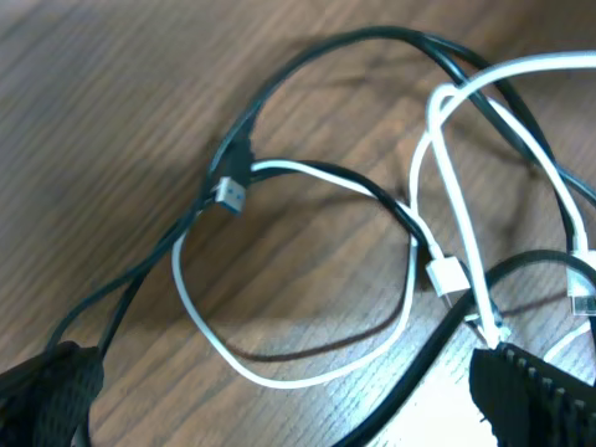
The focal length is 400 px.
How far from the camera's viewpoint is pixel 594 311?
0.168m

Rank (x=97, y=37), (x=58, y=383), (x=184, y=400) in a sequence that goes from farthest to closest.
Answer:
(x=97, y=37) > (x=184, y=400) > (x=58, y=383)

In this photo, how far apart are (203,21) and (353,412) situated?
0.665 feet

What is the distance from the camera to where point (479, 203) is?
0.191m

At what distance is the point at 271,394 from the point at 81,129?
158mm

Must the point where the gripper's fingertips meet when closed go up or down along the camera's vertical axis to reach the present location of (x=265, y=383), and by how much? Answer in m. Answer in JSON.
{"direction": "down", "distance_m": 0.038}

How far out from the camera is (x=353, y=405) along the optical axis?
0.181 m

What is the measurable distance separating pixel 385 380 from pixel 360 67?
0.149 meters

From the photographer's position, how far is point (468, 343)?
18.3cm

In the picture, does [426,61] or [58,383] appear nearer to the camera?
[58,383]

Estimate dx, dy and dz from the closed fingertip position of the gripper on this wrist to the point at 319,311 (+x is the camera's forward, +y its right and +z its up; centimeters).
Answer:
(9.1, 1.3, -0.6)

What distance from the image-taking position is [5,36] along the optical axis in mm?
204

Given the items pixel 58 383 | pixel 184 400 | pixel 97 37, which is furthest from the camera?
pixel 97 37

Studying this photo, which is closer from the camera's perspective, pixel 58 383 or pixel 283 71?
pixel 58 383

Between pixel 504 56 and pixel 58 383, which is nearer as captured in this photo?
pixel 58 383

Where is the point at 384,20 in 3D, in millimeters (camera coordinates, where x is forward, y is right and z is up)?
(202, 43, 102)

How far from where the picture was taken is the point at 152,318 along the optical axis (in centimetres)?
18.6

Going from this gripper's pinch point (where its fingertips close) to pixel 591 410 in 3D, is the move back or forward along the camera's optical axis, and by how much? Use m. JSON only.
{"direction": "back", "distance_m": 0.028}

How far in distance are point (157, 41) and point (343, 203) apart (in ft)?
0.411

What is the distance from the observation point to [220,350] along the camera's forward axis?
7.22 inches

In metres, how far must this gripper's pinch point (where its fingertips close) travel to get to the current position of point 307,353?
0.092

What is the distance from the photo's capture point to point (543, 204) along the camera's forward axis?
0.625ft

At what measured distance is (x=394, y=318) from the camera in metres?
0.185

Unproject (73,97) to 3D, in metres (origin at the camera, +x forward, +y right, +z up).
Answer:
(0.200, -0.113, 0.064)

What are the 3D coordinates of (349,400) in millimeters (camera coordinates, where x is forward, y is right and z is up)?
(181, 23, -80)

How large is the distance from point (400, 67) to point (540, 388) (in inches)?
6.46

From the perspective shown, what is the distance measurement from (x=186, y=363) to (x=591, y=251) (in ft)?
0.604
